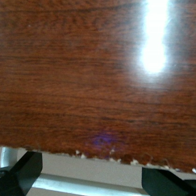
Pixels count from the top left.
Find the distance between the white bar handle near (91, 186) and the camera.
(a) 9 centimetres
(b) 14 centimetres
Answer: b
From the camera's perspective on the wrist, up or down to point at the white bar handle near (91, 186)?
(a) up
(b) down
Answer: b
